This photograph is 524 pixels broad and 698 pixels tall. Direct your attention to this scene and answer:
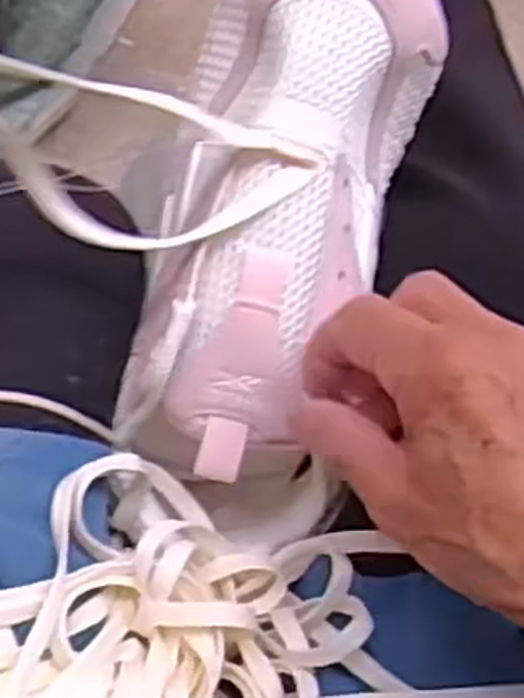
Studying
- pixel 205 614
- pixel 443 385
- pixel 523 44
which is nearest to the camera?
pixel 443 385

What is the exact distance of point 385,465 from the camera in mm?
312

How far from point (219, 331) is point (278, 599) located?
102 mm

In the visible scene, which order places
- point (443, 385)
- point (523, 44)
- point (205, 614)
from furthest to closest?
point (523, 44) > point (205, 614) > point (443, 385)

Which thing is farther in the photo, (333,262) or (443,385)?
(333,262)

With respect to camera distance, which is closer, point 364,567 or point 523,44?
point 364,567

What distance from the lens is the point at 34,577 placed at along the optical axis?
0.33 meters

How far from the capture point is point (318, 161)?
14.92 inches

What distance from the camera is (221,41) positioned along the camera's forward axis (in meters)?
0.41

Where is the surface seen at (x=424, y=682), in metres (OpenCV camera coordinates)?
(0.056, 0.116, 0.360)

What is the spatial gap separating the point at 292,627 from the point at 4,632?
0.10m

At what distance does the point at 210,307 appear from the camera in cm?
37.0

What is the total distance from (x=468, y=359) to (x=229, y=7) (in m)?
0.19

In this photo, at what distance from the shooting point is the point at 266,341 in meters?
0.37

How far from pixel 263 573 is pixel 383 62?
193mm

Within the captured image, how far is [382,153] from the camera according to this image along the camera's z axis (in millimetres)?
424

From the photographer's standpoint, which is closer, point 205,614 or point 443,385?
point 443,385

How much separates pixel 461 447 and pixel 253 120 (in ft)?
0.50

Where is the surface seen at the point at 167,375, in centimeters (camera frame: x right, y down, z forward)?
(-3.4, 1.0, 36.7)

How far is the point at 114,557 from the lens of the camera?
0.35 metres

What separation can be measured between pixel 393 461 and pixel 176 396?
98 mm

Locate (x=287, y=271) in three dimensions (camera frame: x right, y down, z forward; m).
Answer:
(0.009, -0.027, 0.374)

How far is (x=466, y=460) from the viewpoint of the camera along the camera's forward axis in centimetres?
29.2
